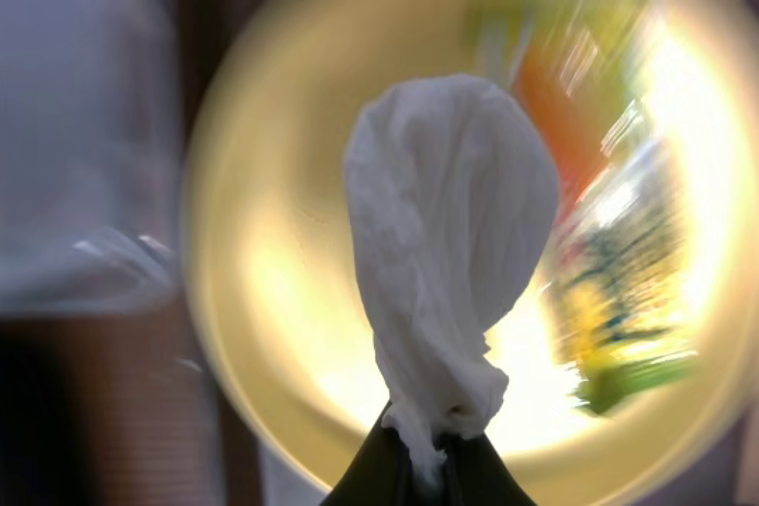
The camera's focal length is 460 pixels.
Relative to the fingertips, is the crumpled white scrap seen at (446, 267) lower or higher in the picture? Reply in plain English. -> In the picture, the crumpled white scrap seen at (446, 267) appears higher than the fingertips.
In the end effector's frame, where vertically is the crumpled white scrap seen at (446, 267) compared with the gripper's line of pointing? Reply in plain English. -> In the wrist view, the vertical jog that puts the tool tip in line with the crumpled white scrap seen at (446, 267) is 1.2 inches up.
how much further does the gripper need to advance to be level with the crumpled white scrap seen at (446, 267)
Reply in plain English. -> In the gripper's forward direction, the gap from the tips to the crumpled white scrap seen at (446, 267) measures 0.3 inches.
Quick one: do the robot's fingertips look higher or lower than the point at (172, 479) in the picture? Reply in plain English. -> In the picture, the robot's fingertips appear higher than the point at (172, 479).
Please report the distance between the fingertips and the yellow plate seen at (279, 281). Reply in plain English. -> Straight-line range from the fingertips to the yellow plate seen at (279, 281): 2.8 inches.
